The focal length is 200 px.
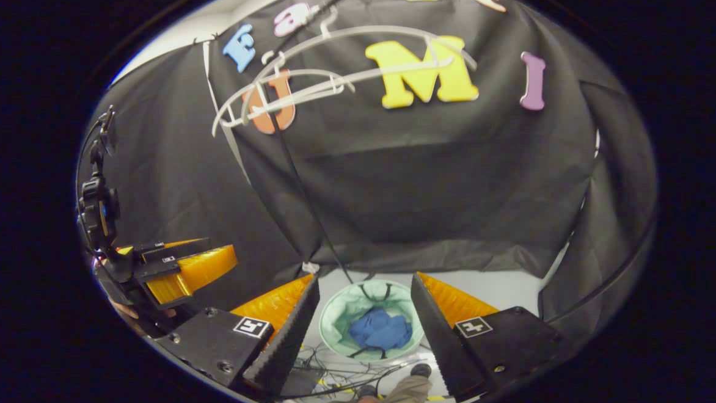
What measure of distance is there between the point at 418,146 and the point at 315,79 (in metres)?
0.46

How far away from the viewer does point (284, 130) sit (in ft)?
2.27

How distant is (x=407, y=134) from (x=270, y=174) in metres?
0.61

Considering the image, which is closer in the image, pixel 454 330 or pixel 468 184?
pixel 454 330

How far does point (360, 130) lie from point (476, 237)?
74.6 centimetres

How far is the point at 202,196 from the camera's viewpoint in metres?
0.62

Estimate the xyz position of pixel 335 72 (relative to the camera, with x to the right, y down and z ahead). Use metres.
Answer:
(-0.083, -0.499, 0.529)

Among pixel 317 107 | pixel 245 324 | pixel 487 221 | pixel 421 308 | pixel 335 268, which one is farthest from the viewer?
pixel 335 268

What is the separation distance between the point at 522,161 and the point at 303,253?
1118mm

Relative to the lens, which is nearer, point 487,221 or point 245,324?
point 245,324

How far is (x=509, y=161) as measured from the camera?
56.3 cm

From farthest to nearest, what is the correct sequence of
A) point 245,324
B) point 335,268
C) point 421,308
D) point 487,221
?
point 335,268, point 487,221, point 421,308, point 245,324

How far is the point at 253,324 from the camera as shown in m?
0.06

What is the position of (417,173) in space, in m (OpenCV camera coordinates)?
(0.217, -0.115, 0.685)

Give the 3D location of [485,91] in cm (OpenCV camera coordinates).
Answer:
(41.5, -41.1, 44.2)

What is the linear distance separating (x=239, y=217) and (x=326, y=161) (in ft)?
1.54

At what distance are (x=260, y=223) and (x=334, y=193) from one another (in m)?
0.38

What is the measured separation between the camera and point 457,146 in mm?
592

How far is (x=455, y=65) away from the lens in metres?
0.42

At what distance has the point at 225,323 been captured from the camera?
57 mm

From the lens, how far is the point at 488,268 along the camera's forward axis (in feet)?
2.31

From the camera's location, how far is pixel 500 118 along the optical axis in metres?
0.48

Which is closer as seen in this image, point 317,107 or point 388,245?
point 317,107
